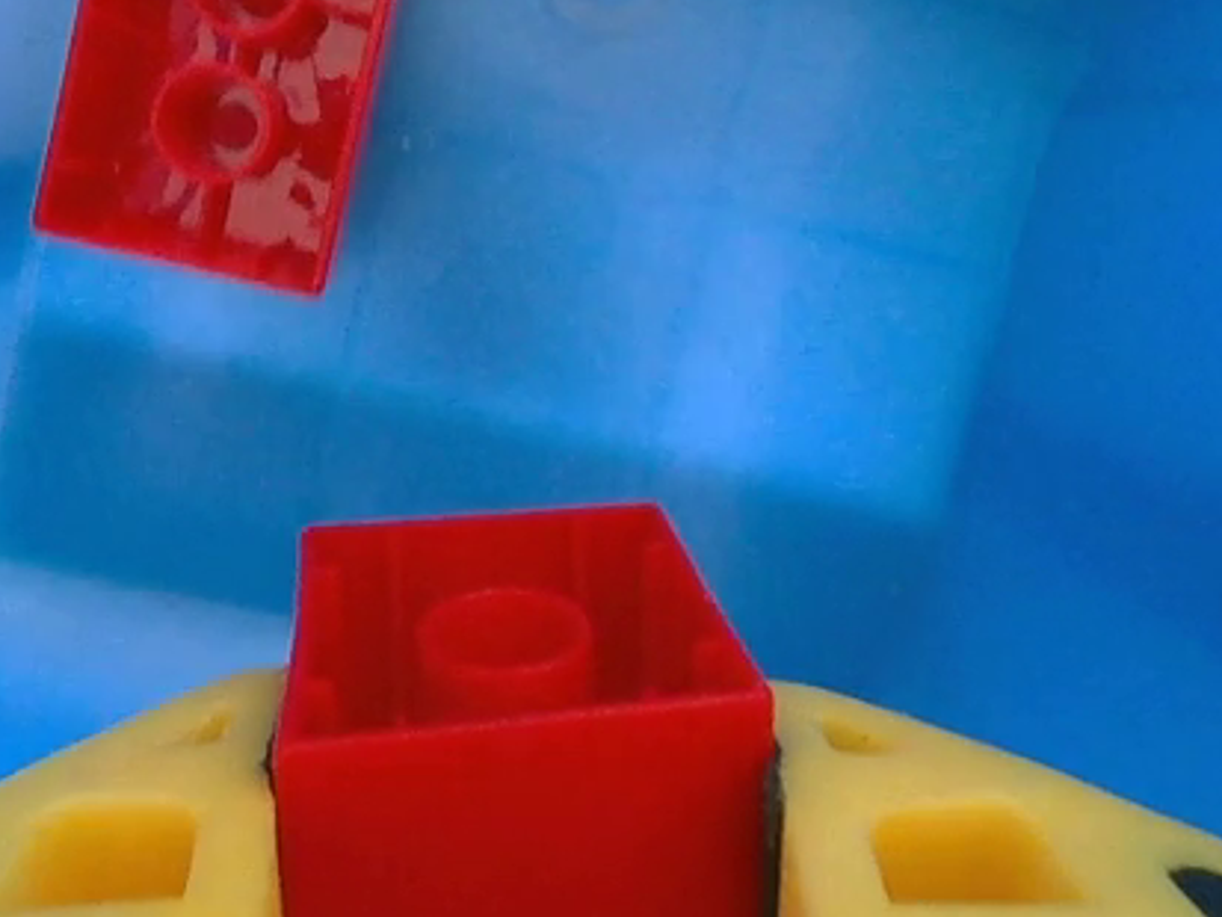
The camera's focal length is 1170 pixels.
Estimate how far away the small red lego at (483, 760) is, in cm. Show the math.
Real size ≈ 3.1 cm
Endpoints: (270, 760), (773, 760)
Size in the image = 773 − 270 = 503 px
Distance = focal length × real size / size in the image = 1170 × 3.1 / 503 = 7.2 cm
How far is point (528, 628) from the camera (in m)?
0.083
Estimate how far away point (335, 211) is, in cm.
12.5
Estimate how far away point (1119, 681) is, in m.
0.124
